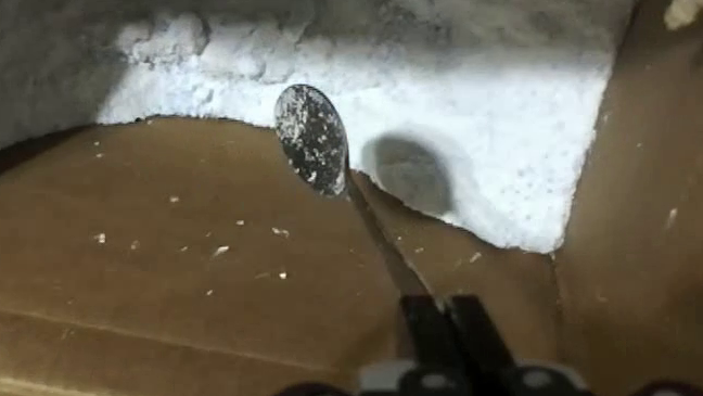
nearer of point (232, 266) and point (649, 165): Point (649, 165)
depth reading for point (26, 71): 37.2 cm
estimated 3D distance, point (649, 165) to point (617, 179): 3.1 cm
nearer of point (217, 147) and point (617, 179): Point (617, 179)
distance from camera to point (572, 253): 33.3 cm
point (475, 289) range from camera: 33.3 cm
